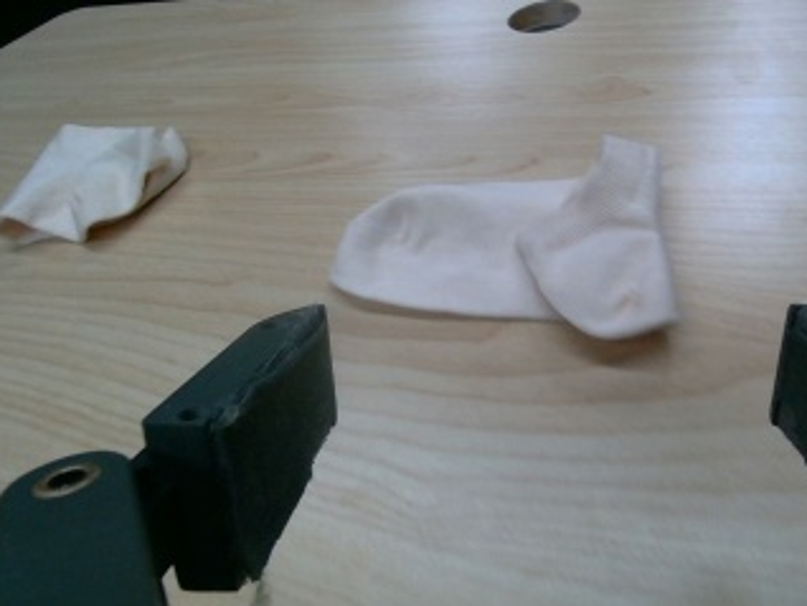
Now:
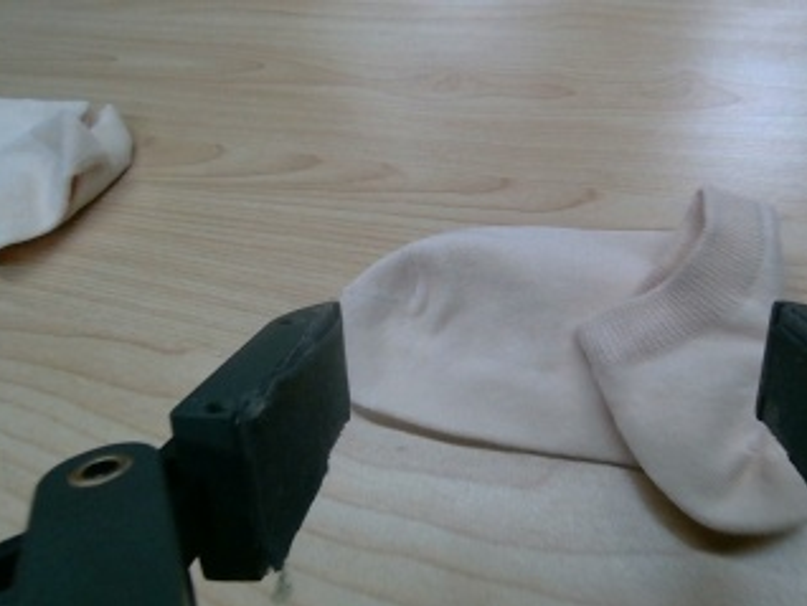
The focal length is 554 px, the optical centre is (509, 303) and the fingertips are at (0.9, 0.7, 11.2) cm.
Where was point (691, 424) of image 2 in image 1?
[590, 281]
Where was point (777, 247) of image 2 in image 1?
[656, 170]
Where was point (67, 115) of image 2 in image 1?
[143, 130]
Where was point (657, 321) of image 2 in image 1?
[570, 223]
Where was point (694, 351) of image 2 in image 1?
[595, 238]
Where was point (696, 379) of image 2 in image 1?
[595, 254]
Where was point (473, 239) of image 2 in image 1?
[442, 187]
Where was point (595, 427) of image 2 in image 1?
[528, 296]
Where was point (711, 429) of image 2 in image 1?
[603, 282]
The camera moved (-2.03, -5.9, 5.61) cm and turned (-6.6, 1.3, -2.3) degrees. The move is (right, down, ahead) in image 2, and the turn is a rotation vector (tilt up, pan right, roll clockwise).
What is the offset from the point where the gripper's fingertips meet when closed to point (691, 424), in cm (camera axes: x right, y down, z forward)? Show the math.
Match in image 1: (590, 281)
Lens distortion: small
Corrected for the turn = (590, 281) rotated by (6.6, -1.3, 2.3) degrees = (580, 220)
Disparity in y = 220 - 424 = -204 px
Pixels from centre = 220 - 303 = -83 px
Depth = (focal length * move down - pixels from centre * move ahead) / disparity = (554 * (-5.9) - (-83) * 5.61) / (-204) = (-3268.6 - (-465.63)) / (-204) = -2802.97 / (-204) = 13.7 cm
Right of the camera = (x - centre x) * depth / focal length = (691 - 509) * 13.7 / 554 = 4.5 cm
Down from the camera = (y - centre y) * depth / focal length = (424 - 303) * 13.7 / 554 = 3.0 cm
Offset = (right, down, depth) - fingertips = (4.5, 3.0, 13.7) - (0.9, 0.7, 11.2) = (3.6, 2.3, 2.5) cm
Would the fingertips close on that exact spot? no
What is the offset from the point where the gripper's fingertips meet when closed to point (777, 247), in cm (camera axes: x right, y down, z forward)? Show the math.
Match in image 1: (656, 170)
Lens distortion: small
Corrected for the turn = (656, 170) rotated by (6.6, -1.3, 2.3) degrees = (654, 107)
Disparity in y = 107 - 247 = -140 px
Pixels from centre = 107 - 303 = -196 px
Depth = (focal length * move down - pixels from centre * move ahead) / disparity = (554 * (-5.9) - (-196) * 5.61) / (-140) = (-3268.6 - (-1099.56)) / (-140) = -2169.04 / (-140) = 15.5 cm
Right of the camera = (x - centre x) * depth / focal length = (777 - 509) * 15.5 / 554 = 7.5 cm
Down from the camera = (y - centre y) * depth / focal length = (247 - 303) * 15.5 / 554 = -1.6 cm
Offset = (right, down, depth) - fingertips = (7.5, -1.6, 15.5) - (0.9, 0.7, 11.2) = (6.6, -2.3, 4.3) cm
Would the fingertips close on that exact spot? no
